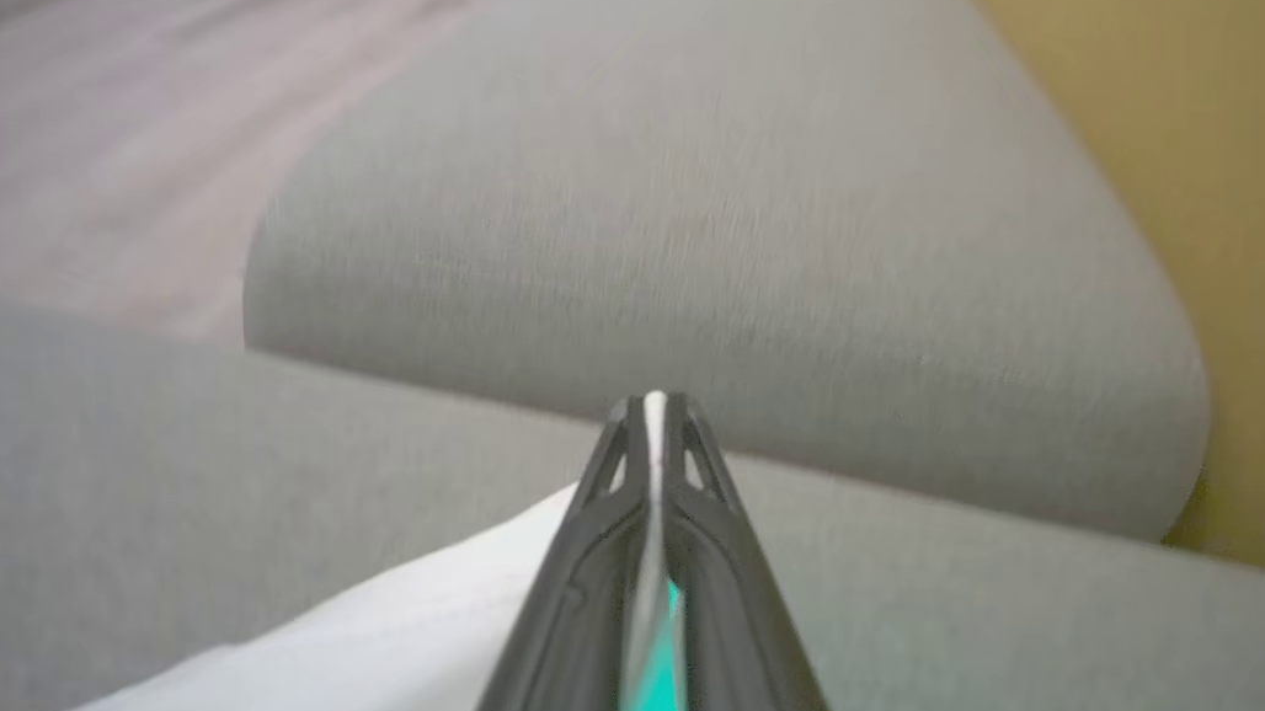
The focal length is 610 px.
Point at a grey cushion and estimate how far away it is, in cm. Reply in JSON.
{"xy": [722, 182], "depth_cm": 34.1}
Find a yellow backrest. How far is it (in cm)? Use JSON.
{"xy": [1209, 0], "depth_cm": 42.3}
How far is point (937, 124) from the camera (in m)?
0.42
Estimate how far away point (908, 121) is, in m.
0.41
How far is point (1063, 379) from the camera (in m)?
0.30
